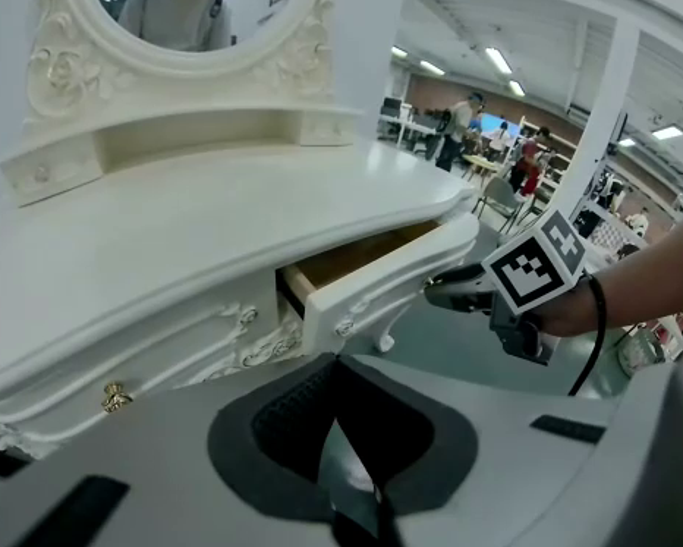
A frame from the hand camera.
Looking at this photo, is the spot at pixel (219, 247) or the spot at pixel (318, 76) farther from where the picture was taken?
spot at pixel (318, 76)
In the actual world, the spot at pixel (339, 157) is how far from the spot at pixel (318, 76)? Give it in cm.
25.4
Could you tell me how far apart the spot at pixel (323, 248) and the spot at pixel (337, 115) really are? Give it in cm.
37.5
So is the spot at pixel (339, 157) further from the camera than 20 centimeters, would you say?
Yes
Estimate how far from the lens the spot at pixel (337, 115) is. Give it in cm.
41.7
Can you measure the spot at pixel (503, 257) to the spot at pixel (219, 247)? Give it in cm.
25.6
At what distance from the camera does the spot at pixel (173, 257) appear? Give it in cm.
15.5
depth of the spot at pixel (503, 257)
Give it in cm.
18.2
